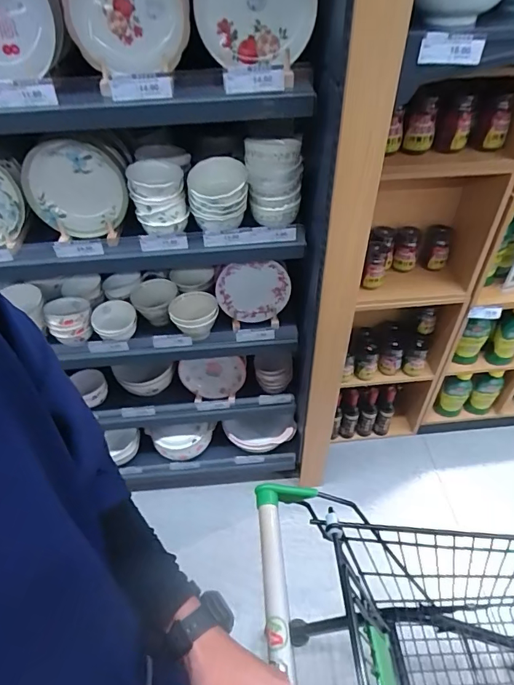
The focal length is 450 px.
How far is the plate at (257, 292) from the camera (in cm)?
124.6
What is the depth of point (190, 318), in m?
1.189
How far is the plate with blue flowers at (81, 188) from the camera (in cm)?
99.5
